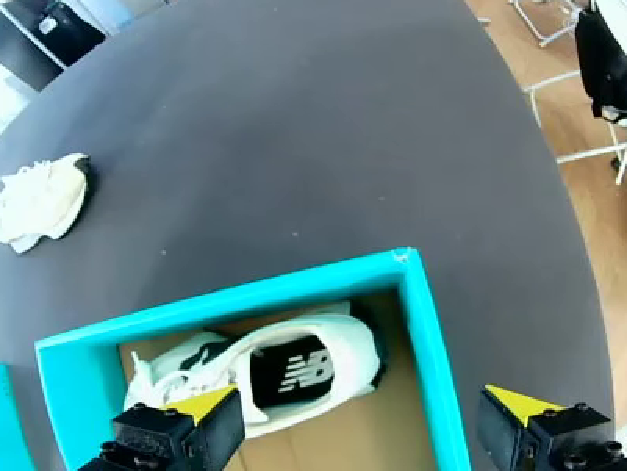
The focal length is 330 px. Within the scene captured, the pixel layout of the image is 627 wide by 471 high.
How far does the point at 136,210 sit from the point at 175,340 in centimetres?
18.5

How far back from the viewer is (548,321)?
0.282m

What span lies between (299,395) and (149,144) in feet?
1.287

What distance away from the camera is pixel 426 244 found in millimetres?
328

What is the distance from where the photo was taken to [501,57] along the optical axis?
0.368 m

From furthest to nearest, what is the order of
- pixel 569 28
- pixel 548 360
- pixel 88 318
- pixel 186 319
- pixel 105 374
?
pixel 569 28 > pixel 88 318 > pixel 105 374 > pixel 548 360 > pixel 186 319

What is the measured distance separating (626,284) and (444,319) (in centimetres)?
122.3

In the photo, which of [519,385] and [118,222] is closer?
[519,385]

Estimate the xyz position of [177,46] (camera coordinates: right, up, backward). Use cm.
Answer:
(-25.0, 33.4, -48.1)

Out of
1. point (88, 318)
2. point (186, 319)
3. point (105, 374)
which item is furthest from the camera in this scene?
point (88, 318)

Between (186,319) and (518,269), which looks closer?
(186,319)

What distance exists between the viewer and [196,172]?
0.401 metres

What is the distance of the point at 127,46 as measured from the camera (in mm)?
523

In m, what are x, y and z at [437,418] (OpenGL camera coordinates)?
(0.094, -0.144, -0.218)

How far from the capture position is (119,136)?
452mm

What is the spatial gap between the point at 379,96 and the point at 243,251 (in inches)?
9.69

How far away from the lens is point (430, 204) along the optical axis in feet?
1.105

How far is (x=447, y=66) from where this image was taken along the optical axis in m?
0.376

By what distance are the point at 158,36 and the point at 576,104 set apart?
1574 mm

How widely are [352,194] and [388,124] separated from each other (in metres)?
0.099

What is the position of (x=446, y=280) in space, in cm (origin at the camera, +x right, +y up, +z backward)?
(13.5, -4.5, -31.5)

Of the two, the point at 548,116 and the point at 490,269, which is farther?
the point at 548,116

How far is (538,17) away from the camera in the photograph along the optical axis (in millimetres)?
1204
